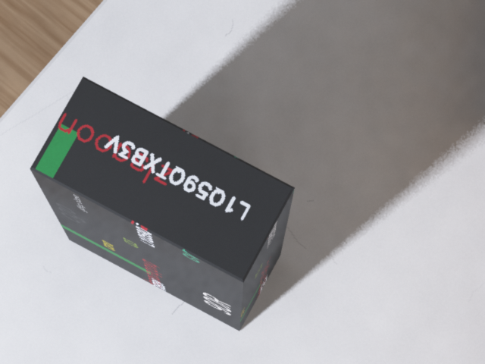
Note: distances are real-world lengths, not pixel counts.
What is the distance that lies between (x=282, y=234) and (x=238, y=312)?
0.117 feet

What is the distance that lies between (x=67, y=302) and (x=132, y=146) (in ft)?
0.523

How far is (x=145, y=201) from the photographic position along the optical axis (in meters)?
0.572

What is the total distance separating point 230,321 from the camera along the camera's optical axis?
2.286ft

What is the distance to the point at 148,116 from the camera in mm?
578

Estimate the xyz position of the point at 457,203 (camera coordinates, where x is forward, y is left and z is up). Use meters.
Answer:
(0.727, -0.096, -0.010)

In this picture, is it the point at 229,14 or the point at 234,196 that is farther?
the point at 229,14

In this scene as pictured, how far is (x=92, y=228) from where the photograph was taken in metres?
0.641

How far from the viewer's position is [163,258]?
61.7 centimetres

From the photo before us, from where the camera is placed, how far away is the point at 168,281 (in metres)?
0.676

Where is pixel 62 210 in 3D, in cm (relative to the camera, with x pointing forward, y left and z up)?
(63.6, 7.0, -1.1)

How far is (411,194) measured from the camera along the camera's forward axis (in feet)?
2.386

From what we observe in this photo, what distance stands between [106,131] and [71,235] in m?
0.132

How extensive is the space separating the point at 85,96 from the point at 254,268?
87 millimetres

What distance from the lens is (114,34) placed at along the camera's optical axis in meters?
0.741

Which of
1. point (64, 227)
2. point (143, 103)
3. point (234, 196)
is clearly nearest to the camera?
point (234, 196)

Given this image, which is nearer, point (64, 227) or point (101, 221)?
point (101, 221)

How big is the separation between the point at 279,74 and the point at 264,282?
0.099 m

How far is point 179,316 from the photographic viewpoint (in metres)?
0.715

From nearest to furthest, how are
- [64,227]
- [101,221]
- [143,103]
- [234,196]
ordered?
[234,196], [101,221], [64,227], [143,103]

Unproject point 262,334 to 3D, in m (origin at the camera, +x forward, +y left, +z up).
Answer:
(0.714, -0.009, -0.067)

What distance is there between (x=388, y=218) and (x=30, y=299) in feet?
0.534

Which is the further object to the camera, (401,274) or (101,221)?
(401,274)
